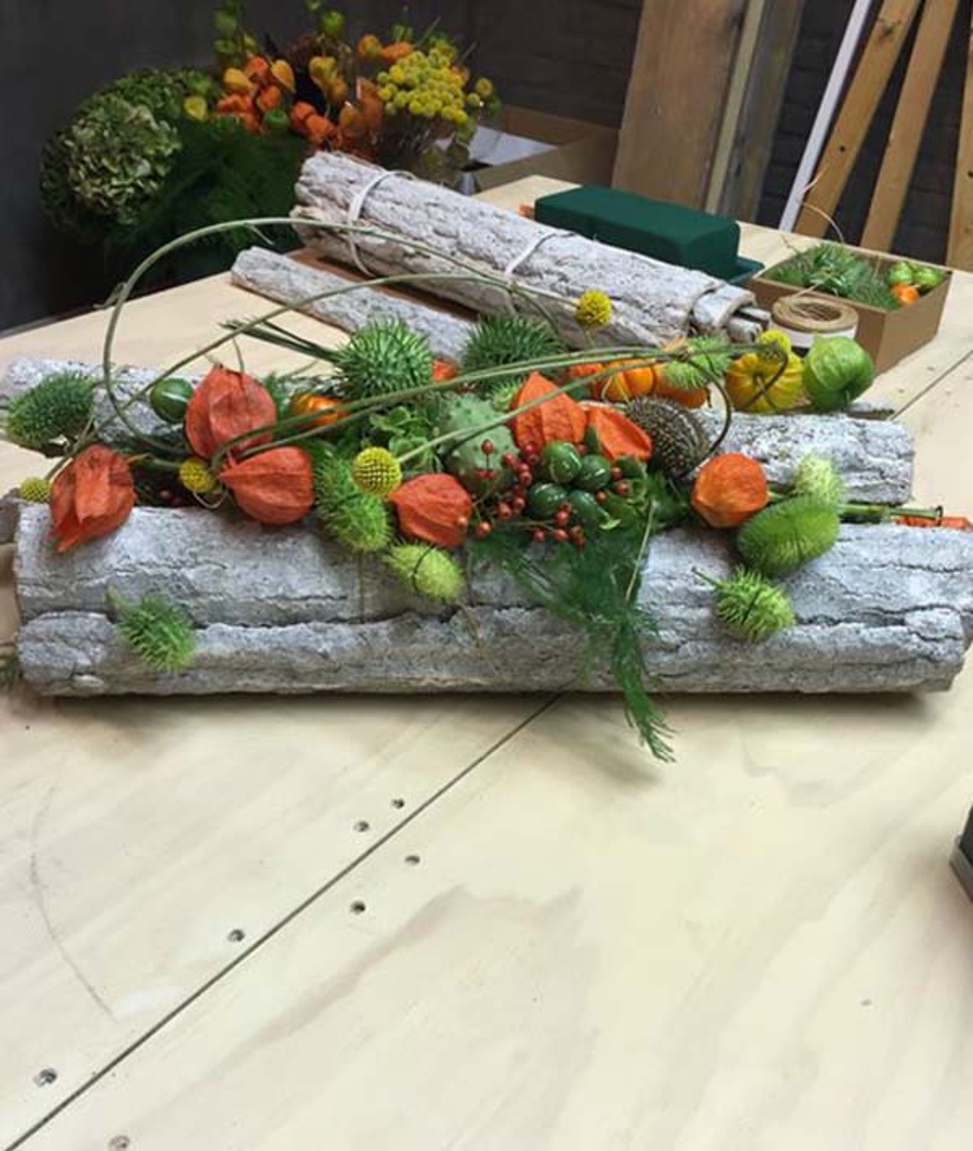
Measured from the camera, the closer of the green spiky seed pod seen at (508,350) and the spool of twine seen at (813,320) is the green spiky seed pod.
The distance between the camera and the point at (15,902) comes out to 1.07 metres.
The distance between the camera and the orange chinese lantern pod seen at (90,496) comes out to 1.11 metres.
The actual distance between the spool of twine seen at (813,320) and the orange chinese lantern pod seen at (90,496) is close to 0.68 metres.
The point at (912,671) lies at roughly 1.18 metres from the camera.
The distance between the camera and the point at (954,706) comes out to 1.22 metres.
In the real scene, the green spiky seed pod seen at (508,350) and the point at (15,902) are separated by 0.47 metres, point to point.
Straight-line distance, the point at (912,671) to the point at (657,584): 0.17 metres.
